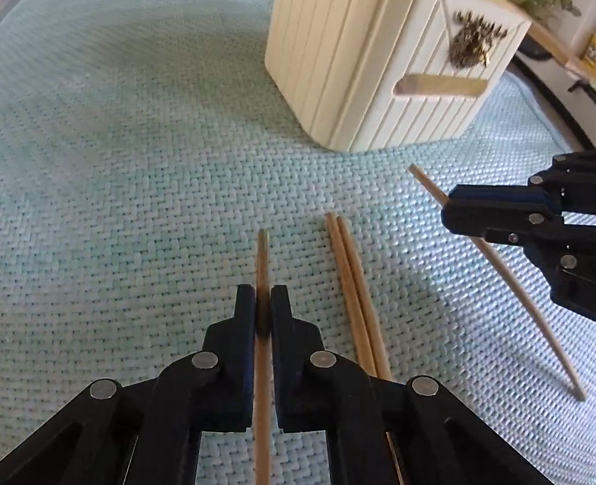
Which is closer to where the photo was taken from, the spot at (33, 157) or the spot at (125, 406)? spot at (125, 406)
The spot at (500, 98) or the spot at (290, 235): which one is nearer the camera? spot at (290, 235)
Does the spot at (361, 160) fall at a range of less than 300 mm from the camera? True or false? true
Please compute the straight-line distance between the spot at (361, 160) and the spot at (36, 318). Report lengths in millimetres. 213
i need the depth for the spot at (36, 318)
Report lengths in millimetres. 119
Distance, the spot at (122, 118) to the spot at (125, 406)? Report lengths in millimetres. 191
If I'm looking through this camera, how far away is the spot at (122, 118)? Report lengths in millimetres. 188
